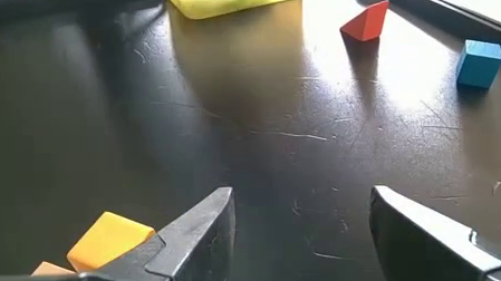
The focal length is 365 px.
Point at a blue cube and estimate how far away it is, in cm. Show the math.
Pixel: (480, 63)
Opposite edges: (476, 87), (483, 41)
Size in the image = √((483 − 476)² + (87 − 41)²) = 47 px
Real size ≈ 4.2 cm
Depth = focal length × real size ÷ size in the image = 365 × 4.2 ÷ 47 = 32.6 cm
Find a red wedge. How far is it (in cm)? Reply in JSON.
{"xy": [366, 19], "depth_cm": 38.0}
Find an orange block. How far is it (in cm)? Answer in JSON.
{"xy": [111, 240], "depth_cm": 18.0}
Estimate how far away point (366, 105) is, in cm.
31.2
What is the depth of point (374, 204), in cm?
10.3
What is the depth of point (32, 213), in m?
0.227
